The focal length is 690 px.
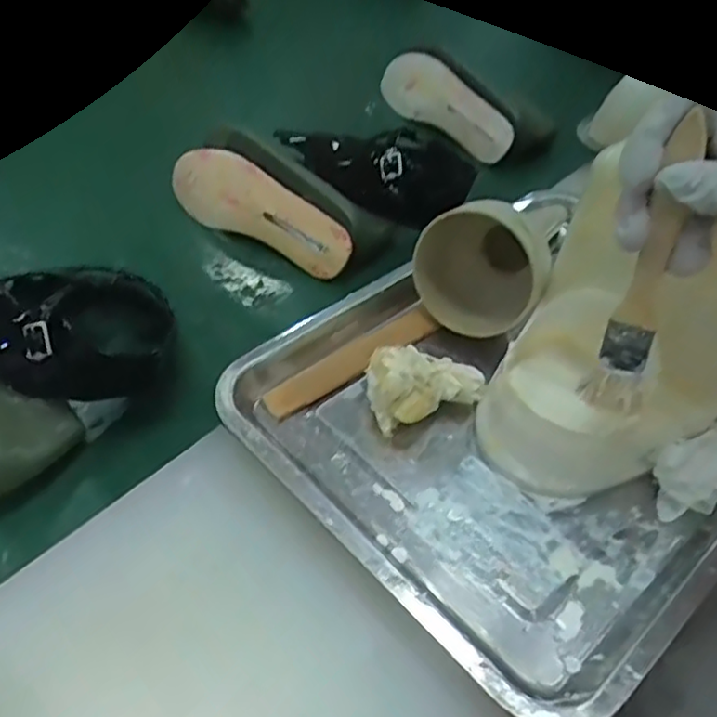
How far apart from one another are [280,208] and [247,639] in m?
0.39

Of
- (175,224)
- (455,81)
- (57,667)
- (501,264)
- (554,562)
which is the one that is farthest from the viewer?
(455,81)

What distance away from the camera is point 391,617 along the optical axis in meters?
0.34

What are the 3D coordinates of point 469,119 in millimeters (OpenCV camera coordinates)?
(127, -273, 786)

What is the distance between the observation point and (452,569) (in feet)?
1.24

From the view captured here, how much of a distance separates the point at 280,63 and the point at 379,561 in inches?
30.11

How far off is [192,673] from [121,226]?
0.45 m

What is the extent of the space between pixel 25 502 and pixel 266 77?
0.70 metres

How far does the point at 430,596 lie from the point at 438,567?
2.5cm

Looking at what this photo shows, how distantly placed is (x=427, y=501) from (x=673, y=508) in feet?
0.48

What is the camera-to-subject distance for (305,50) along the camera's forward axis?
88.4 cm

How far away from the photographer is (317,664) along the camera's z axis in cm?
33.3

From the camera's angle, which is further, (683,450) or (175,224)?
(175,224)

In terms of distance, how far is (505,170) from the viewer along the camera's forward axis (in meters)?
0.89

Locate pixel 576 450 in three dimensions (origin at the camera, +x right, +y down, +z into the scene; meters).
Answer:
(0.120, 0.051, 0.380)

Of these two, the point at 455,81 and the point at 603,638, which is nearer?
the point at 603,638

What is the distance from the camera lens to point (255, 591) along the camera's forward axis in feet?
1.16

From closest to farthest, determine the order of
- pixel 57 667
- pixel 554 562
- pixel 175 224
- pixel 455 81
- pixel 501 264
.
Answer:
pixel 57 667, pixel 554 562, pixel 501 264, pixel 175 224, pixel 455 81

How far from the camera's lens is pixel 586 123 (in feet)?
2.35

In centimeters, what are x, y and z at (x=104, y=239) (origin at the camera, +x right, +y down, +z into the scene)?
(-23.5, -11.1, 63.7)

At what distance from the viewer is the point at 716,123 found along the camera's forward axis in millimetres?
301

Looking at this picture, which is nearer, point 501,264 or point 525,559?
point 525,559

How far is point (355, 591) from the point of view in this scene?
0.35 metres
